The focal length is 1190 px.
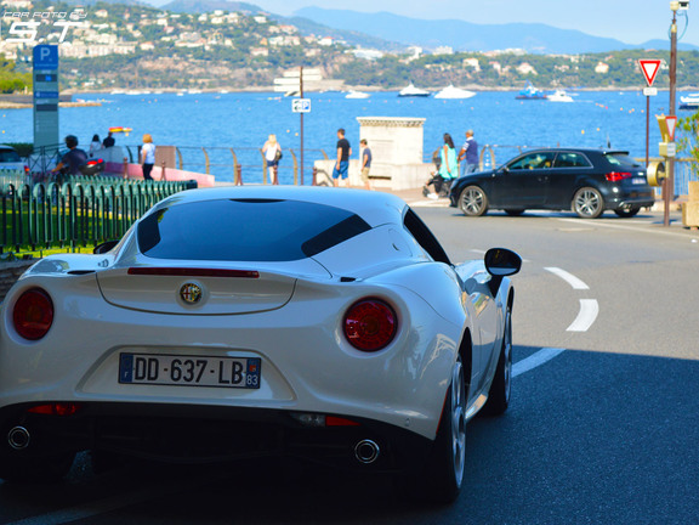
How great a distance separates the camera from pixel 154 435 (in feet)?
14.9

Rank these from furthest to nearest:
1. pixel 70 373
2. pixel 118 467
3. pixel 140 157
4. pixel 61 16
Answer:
1. pixel 61 16
2. pixel 140 157
3. pixel 118 467
4. pixel 70 373

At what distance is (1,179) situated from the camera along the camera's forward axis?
2103 cm

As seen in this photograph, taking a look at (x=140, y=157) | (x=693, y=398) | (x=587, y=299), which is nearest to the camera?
(x=693, y=398)

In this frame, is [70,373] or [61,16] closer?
[70,373]

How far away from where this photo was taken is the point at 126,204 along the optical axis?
15327mm

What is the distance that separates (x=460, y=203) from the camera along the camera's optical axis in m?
27.0

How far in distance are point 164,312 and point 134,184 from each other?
1342 centimetres

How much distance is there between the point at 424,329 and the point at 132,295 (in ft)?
3.76

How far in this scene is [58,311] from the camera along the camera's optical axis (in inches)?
184

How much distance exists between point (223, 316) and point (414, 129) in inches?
1296

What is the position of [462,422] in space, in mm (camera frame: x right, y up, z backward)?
(509, -716, -5349)

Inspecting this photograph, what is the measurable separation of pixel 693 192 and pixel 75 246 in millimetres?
13107

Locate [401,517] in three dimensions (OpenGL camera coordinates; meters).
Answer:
(0.21, -1.03, -4.85)

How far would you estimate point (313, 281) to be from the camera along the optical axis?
15.0 ft

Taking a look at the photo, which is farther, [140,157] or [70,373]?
[140,157]

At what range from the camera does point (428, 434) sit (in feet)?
15.3

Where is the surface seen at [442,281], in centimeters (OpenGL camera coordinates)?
(41, -8, -526)

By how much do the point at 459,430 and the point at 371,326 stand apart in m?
0.92

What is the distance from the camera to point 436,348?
476 centimetres

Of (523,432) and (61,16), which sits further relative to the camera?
(61,16)

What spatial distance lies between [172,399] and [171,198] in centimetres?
168

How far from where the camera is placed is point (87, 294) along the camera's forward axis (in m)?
4.67
